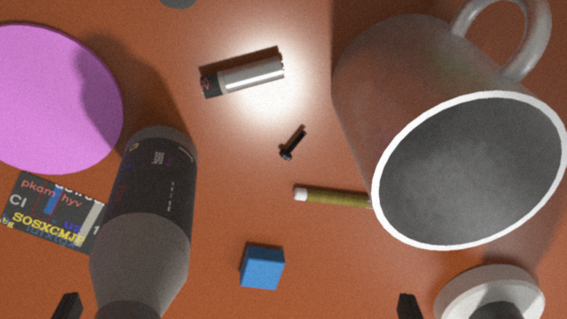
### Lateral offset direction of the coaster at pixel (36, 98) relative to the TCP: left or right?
left

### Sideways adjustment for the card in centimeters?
14.7 to the left

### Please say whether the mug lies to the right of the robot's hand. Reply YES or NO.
YES

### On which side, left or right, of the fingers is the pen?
right

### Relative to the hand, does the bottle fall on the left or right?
left

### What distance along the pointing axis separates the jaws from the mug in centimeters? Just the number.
16.1

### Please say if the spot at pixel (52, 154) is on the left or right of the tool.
left

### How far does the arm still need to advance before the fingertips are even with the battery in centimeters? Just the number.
17.2

